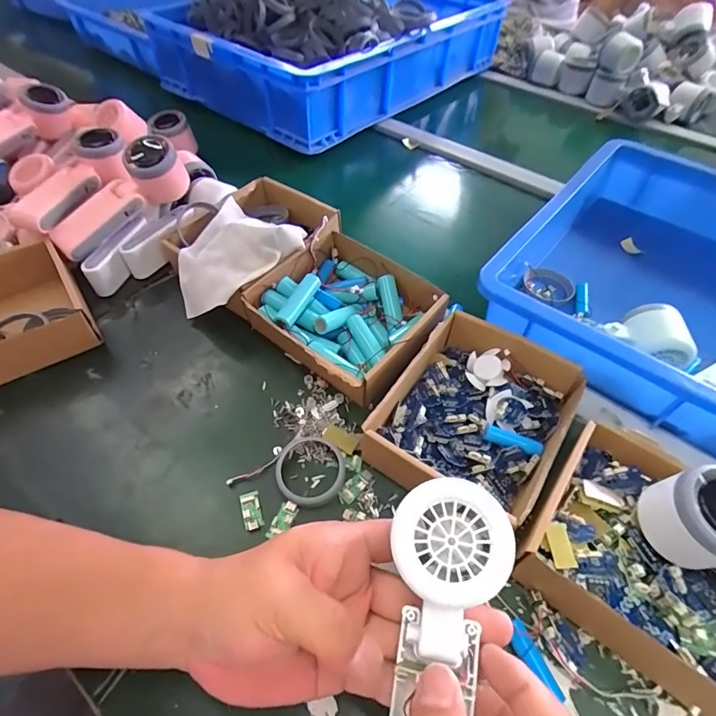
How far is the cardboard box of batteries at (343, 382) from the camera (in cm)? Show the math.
Opposite edges: (272, 270), (407, 367)
Real span ~ 17.4 cm
Span in pixels = sqrt((407 - 272)**2 + (367 - 270)**2) = 166 px
Focal length ~ 440 px
Distance = focal length * real span / span in pixels = 440 * 17.4 / 166 = 46.1 cm
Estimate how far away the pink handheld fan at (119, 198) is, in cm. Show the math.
Opposite edges: (50, 238), (178, 155)
Real span ~ 17.4 cm
Span in pixels = sqrt((178 - 50)**2 + (238 - 155)**2) = 153 px
Distance = focal length * real span / span in pixels = 440 * 17.4 / 153 = 50.0 cm
